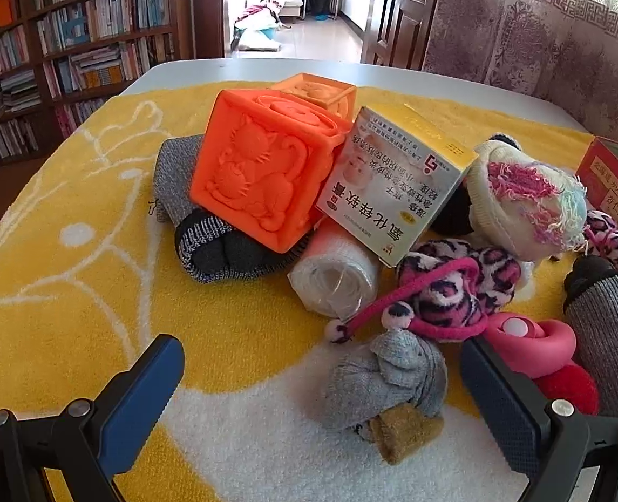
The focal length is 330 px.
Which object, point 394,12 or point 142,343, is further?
point 394,12

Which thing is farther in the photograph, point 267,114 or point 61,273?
point 61,273

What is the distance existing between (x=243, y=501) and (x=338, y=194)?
13.1cm

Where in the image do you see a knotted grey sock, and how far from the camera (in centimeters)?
(386, 379), 10.7 centimeters

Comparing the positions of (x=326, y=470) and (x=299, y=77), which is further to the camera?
(x=299, y=77)

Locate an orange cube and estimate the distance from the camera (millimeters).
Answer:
(262, 174), 130 millimeters

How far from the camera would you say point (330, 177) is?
0.442ft

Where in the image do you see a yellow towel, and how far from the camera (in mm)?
(62,293), 154 mm

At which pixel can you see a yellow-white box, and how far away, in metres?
[396,180], 0.118 metres

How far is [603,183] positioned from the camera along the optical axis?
0.757 ft

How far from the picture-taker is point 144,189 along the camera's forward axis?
220 millimetres

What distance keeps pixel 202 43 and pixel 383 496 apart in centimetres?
172.0

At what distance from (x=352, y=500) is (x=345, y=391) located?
0.158 ft

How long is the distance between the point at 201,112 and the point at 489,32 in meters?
0.740

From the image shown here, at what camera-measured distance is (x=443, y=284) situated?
0.399 ft

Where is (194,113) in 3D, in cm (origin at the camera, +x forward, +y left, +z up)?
(30.4, 11.9, 13.9)

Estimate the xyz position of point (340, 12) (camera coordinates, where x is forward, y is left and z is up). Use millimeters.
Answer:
(3687, -410, 3269)

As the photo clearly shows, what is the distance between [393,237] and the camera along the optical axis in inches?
5.11

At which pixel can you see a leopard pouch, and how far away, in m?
[456,287], 0.122 m

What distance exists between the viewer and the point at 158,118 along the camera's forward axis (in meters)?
0.298

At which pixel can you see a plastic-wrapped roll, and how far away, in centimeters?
(337, 282), 13.9 centimeters

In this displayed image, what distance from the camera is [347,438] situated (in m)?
0.121

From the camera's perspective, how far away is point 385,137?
11.4 cm
